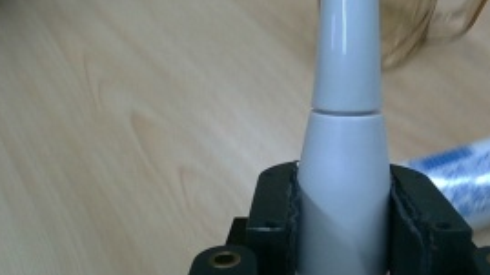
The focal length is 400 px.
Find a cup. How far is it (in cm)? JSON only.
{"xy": [401, 37], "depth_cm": 24.5}
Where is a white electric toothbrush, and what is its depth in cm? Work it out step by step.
Position in the image: (345, 157)
Opposite edges: (299, 170), (388, 172)
Size in pixels = √((388 − 299)² + (172 − 170)²) = 89 px
Physical size ≈ 2.1 cm
Depth = focal length × physical size / size in pixels = 400 × 2.1 / 89 = 9.4 cm
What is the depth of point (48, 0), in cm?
31.3
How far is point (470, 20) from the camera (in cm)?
27.6
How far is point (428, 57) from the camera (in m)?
0.26
